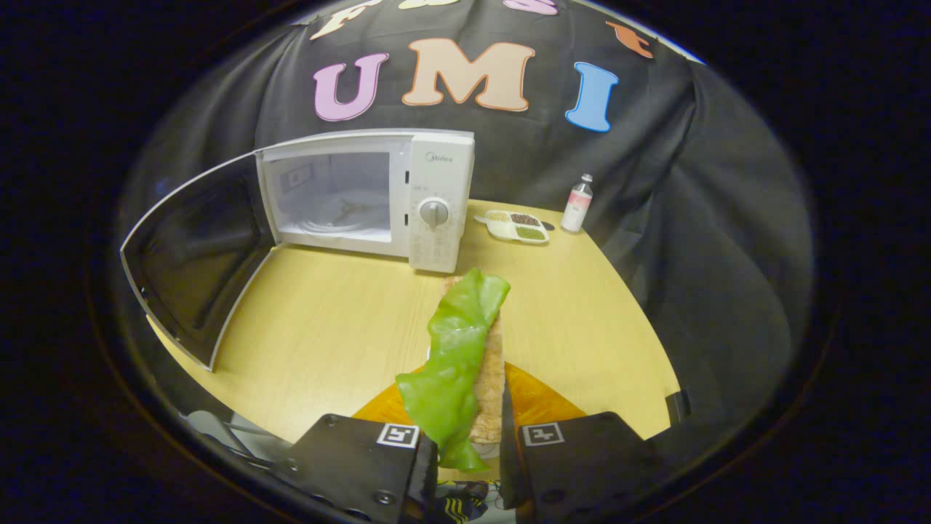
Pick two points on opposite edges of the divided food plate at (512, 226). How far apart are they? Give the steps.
Actual size: about 18.7 cm
Opposite edges: (477, 220), (547, 231)
Size in the image = sqrt((547 - 477)^2 + (231 - 220)^2) = 71 px
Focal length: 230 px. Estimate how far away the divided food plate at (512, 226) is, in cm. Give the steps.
Distance from the camera = focal length * actual size / size in the image = 230 * 18.7 / 71 = 60.6 cm
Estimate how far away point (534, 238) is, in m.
0.547
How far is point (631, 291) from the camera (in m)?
0.828
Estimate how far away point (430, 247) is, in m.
0.368
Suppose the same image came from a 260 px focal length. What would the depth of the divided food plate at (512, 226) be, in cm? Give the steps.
Distance from the camera = focal length * actual size / size in the image = 260 * 18.7 / 71 = 68.5 cm
